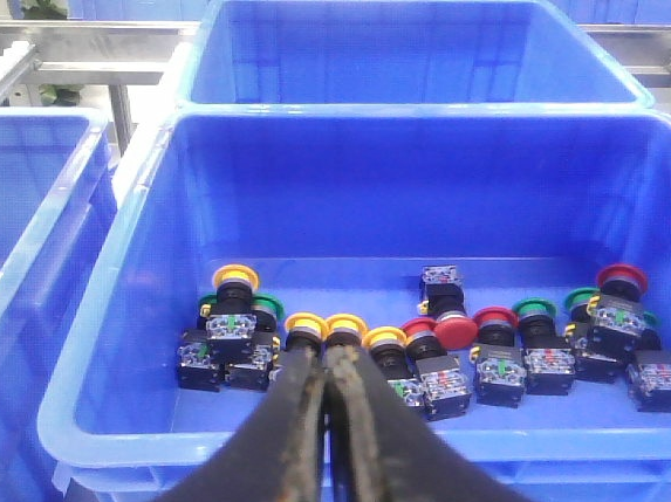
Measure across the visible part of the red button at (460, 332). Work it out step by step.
Actual size ≈ 3.6 cm
Opposite edges: (433, 332), (477, 332)
Size in the image = 477 - 433 = 44 px
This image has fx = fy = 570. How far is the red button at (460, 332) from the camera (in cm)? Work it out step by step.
Depth = focal length × actual size / size in the image = 570 × 3.6 / 44 = 46.6 cm
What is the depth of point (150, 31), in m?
1.064
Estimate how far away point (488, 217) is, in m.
0.550
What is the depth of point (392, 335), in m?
0.469
